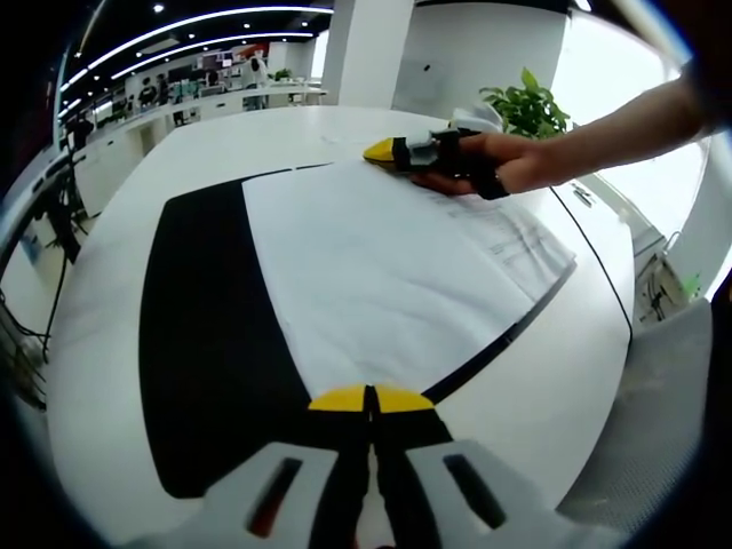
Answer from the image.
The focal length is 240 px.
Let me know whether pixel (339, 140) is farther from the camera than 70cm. no
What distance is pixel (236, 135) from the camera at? The camera sees pixel (236, 135) at a depth of 42.6cm.
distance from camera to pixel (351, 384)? The z-distance from the camera to pixel (351, 384) is 12.1cm.
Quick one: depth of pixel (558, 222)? Relative to the camera, pixel (558, 222) sits at a depth of 36.3cm.
